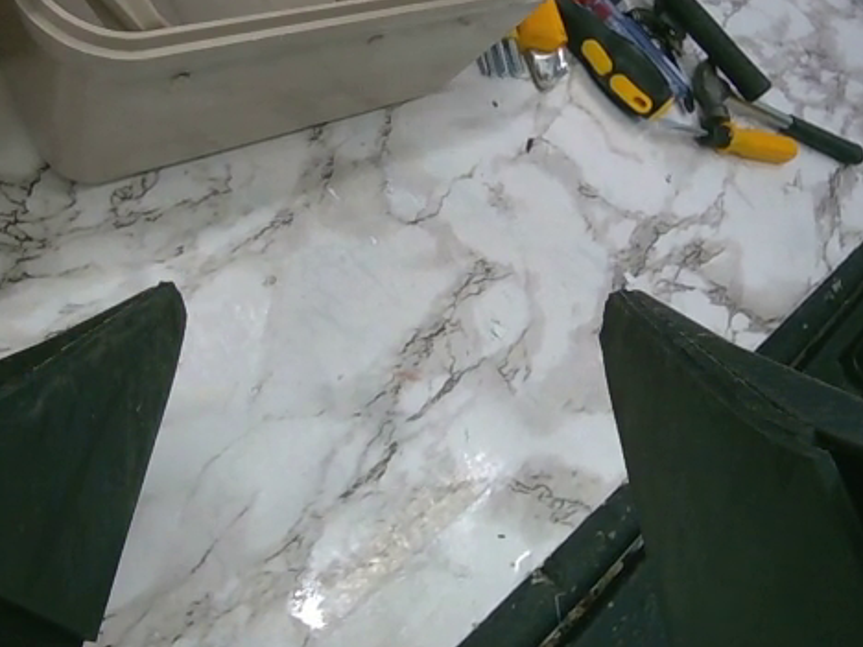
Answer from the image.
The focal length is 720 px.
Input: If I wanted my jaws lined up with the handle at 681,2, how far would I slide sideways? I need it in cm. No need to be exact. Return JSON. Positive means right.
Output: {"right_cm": 17}
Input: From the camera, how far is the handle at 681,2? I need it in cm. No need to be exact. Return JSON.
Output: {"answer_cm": 47}
